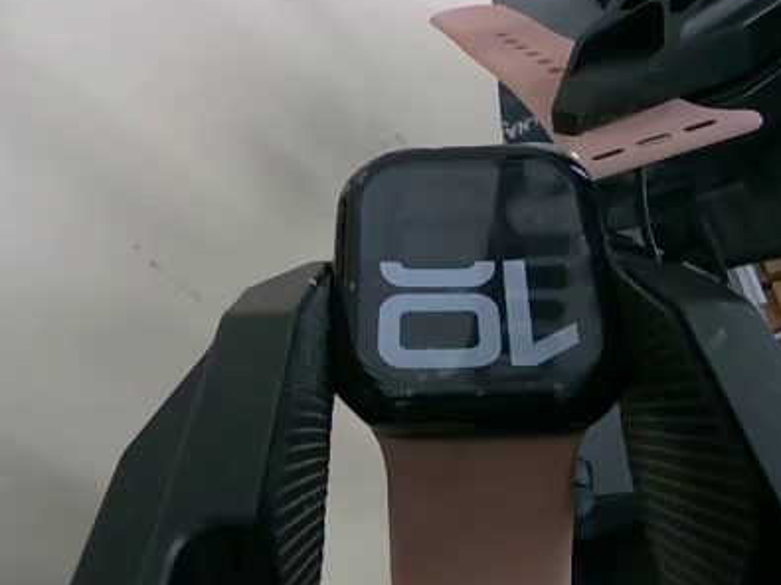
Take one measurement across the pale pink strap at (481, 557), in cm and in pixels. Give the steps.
True size ≈ 2.2 cm
Edges: (391, 559), (569, 557)
Apparent size = √((569 − 391)² + (559 − 557)²) = 178 px
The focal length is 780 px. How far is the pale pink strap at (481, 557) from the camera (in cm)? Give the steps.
Depth = focal length × true size / apparent size = 780 × 2.2 / 178 = 9.6 cm
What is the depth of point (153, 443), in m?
0.065
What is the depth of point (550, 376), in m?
0.085
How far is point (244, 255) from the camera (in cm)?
18.9
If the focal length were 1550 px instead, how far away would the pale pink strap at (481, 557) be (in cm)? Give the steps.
Depth = focal length × true size / apparent size = 1550 × 2.2 / 178 = 19.2 cm
